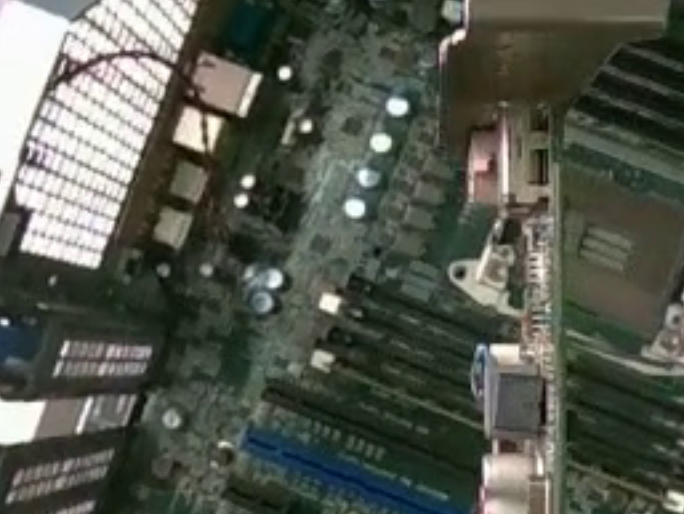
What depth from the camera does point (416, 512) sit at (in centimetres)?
38.5

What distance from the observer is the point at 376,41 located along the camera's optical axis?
0.413 meters

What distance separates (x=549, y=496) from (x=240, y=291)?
0.910 feet

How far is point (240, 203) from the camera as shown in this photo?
1.319 ft

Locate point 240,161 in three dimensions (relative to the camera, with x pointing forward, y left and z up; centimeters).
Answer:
(41.1, 3.7, 3.5)

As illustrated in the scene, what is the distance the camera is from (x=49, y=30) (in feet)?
0.883

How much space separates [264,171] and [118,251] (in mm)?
64

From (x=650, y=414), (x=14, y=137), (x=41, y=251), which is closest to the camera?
(x=14, y=137)

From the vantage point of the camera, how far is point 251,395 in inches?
15.95

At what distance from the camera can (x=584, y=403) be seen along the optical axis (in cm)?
38.4

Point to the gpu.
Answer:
[507, 400]

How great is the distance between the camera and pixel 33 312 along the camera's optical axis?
30.6cm

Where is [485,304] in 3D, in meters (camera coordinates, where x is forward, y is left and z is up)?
(0.394, -0.055, -0.018)

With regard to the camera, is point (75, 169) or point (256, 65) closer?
point (75, 169)

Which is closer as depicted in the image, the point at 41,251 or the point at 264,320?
the point at 41,251

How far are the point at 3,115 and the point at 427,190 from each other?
0.171 m

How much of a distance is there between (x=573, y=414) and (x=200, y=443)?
0.143 metres

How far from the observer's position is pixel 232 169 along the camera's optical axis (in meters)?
0.409
